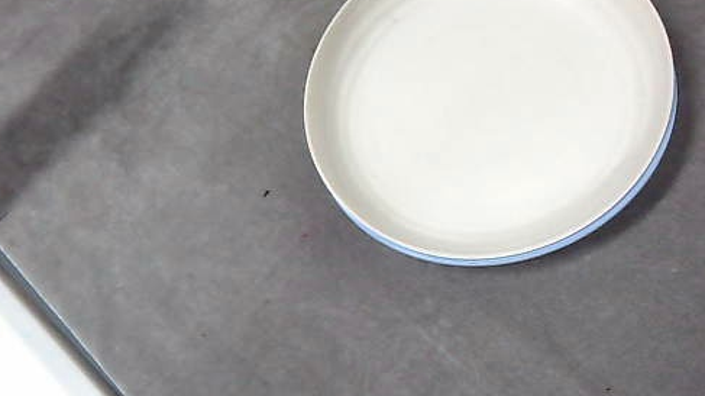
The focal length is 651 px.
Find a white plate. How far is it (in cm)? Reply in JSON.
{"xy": [491, 95], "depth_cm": 39.0}
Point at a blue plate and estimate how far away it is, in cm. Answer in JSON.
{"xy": [520, 253], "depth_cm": 33.7}
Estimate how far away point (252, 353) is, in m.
0.385
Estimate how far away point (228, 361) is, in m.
0.387
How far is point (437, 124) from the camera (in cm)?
39.4
